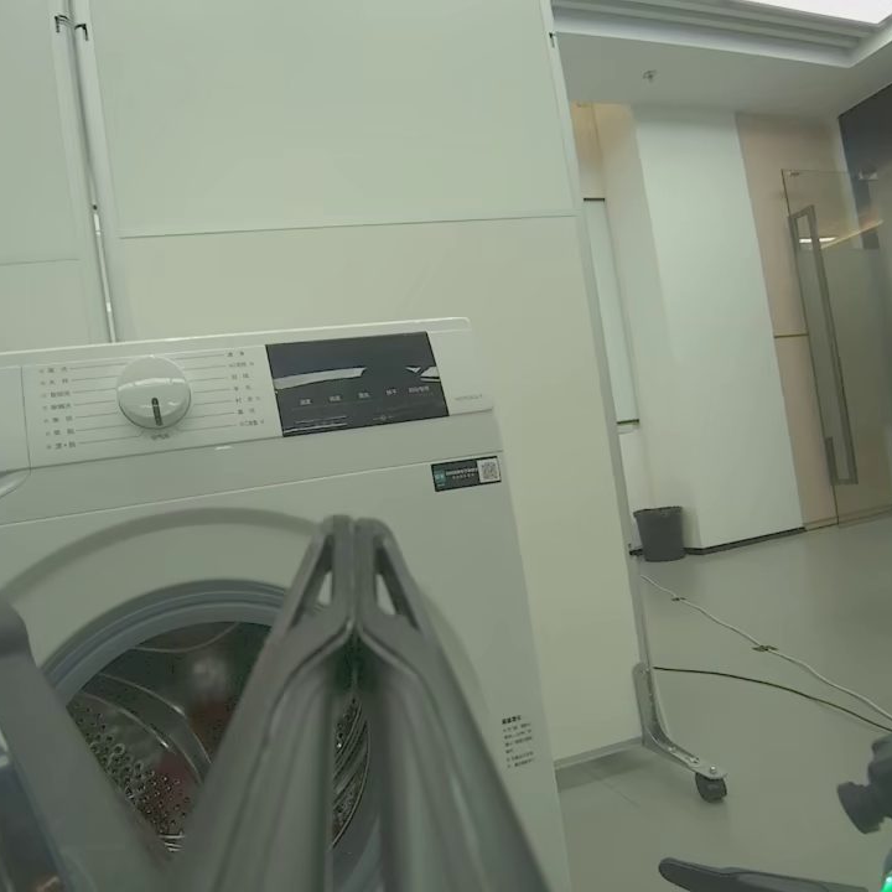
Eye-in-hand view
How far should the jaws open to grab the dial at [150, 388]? I'd estimate 0.050 m.
